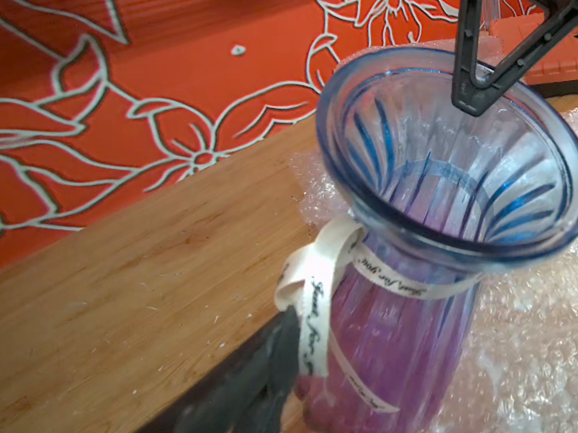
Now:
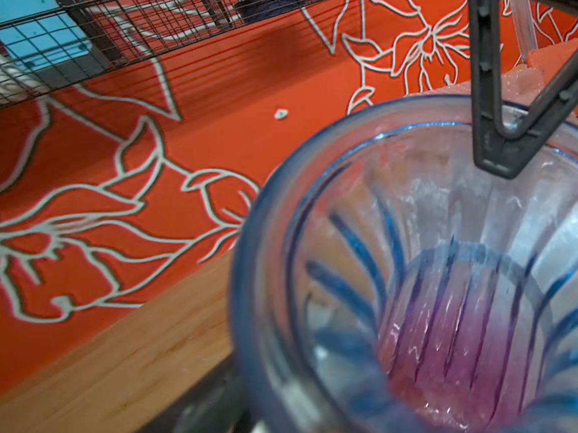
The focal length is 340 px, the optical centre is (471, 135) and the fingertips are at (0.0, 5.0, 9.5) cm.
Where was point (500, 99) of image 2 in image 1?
[476, 58]
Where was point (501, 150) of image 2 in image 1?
[472, 95]
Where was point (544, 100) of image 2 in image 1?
[506, 64]
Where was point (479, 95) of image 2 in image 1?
[461, 53]
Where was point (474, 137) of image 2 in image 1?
[454, 83]
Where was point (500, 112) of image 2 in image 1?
[475, 68]
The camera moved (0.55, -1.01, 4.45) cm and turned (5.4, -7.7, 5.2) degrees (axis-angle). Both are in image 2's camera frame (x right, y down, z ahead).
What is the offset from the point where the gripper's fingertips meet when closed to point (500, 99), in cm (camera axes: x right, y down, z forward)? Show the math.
Same point in image 1: (476, 58)
Lens distortion: small, but non-square pixels can throw off triangulation
Depth ≈ 10.2 cm
Right of the camera = (x - centre x) · depth / focal length = (500 - 471) · 10.2 / 340 = 0.9 cm
Down from the camera = (y - centre y) · depth / focal length = (99 - 135) · 10.2 / 340 = -1.1 cm
From the fingertips = (right, down, depth) - fingertips = (0.9, -1.1, 10.2) - (0.0, 5.0, 9.5) = (0.9, -6.1, 0.7) cm
Between the fingers? no
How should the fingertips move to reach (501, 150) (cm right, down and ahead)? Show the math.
Same point in image 1: (472, 95)
Lens distortion: small, but non-square pixels can throw off triangulation
Depth ≈ 10.5 cm
Right of the camera = (x - centre x) · depth / focal length = (501 - 471) · 10.5 / 340 = 0.9 cm
Down from the camera = (y - centre y) · depth / focal length = (150 - 135) · 10.5 / 340 = 0.5 cm
From the fingertips = (right, down, depth) - fingertips = (0.9, 0.5, 10.5) - (0.0, 5.0, 9.5) = (0.9, -4.5, 1.0) cm
Between the fingers? no
